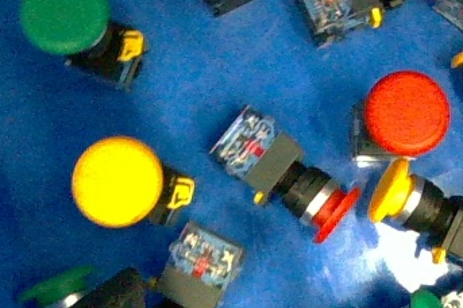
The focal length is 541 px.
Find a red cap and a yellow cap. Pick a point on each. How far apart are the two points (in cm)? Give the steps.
Red cap: at (410, 112), depth ≈ 23.7 cm
Yellow cap: at (114, 183), depth ≈ 23.0 cm
Difference in the image plane ≈ 13.2 cm
Depth difference = 23.7 − 23.0 = 0.7 cm
Straight-line distance = √(difference in the image plane² + depth difference²) = √(13.2² + 0.7²) = 13.2 cm
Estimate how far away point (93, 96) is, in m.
0.308
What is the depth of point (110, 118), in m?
0.306
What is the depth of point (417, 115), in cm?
23.7
